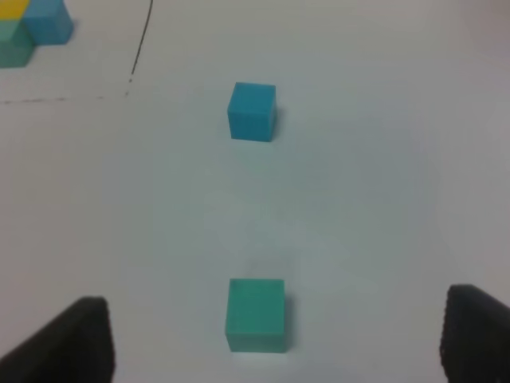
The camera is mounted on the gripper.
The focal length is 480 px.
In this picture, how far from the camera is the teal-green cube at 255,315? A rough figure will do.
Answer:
12 inches
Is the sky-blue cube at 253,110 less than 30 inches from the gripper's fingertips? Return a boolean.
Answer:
true
